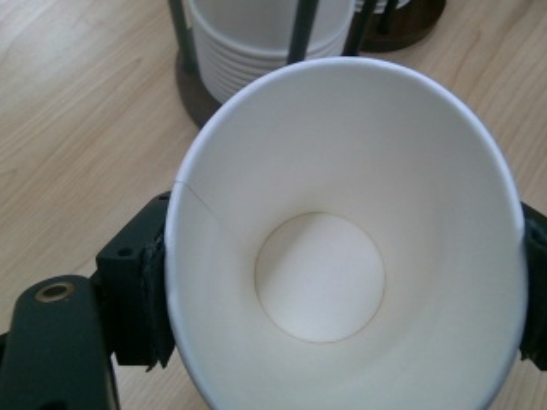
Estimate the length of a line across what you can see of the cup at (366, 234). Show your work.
Actual size ~ 7.1 cm
Edges: (166, 234), (522, 234)
Size in the image = 522 - 166 = 356 px
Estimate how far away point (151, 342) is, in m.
0.069
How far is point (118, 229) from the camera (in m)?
0.183
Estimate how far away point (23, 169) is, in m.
0.189
